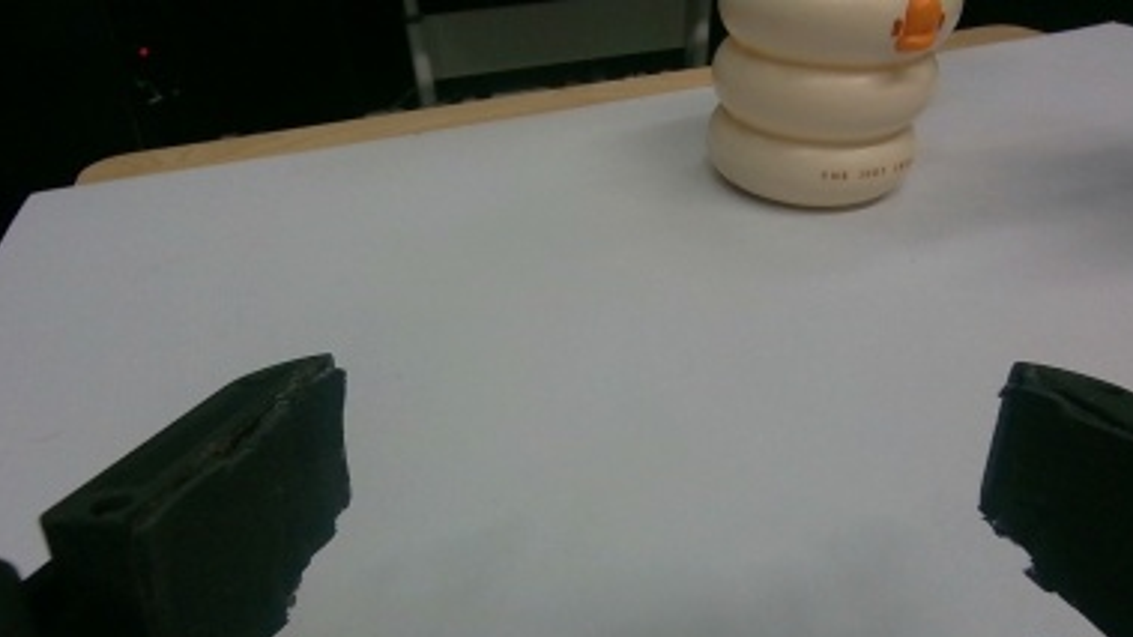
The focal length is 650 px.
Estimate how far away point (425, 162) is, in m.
0.360
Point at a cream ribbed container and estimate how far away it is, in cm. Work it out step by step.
Pixel: (826, 67)
Edges: (721, 103), (925, 103)
Size in pixels = 925 - 721 = 204 px
Actual size ≈ 8.9 cm
Depth = focal length · actual size / size in pixels = 650 · 8.9 / 204 = 28.4 cm
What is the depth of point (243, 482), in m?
0.067
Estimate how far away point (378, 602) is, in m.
0.163
